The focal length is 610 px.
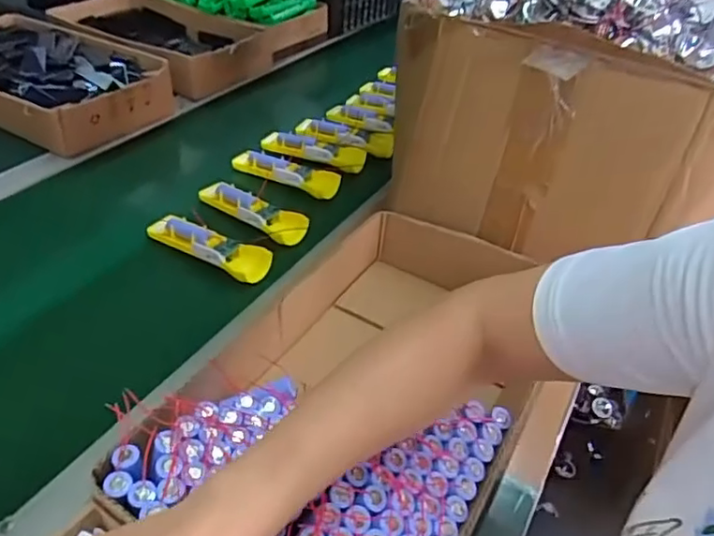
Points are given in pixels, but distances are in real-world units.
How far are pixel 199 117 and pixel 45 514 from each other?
0.70m

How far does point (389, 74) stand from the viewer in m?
1.13

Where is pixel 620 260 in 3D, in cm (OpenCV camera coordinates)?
(14.4, -0.4, 33.1)

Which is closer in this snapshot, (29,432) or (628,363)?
(628,363)

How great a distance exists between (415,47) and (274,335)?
34.3 centimetres

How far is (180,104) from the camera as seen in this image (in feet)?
3.31

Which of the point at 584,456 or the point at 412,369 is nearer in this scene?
the point at 412,369

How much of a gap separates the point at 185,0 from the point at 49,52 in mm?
327

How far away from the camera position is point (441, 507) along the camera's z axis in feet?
1.38

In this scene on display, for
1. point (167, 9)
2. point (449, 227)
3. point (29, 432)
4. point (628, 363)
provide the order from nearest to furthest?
point (628, 363) < point (449, 227) < point (29, 432) < point (167, 9)

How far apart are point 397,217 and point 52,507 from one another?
42.4cm

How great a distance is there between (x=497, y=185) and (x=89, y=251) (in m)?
0.49

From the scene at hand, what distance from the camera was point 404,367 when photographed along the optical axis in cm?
39.2

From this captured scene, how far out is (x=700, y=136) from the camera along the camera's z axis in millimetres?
528

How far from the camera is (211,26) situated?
45.86 inches

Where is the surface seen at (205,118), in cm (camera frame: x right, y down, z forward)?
(-25.3, -25.0, 101.3)

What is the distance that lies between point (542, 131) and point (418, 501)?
14.28 inches

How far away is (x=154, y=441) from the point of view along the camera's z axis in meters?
0.43

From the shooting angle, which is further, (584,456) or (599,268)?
(584,456)

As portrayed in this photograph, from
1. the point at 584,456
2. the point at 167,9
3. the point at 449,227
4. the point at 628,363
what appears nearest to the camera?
the point at 628,363

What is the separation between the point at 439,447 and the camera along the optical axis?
45.8cm

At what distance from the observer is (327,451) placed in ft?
1.19

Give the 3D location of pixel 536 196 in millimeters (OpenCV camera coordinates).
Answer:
(182, -73, 615)
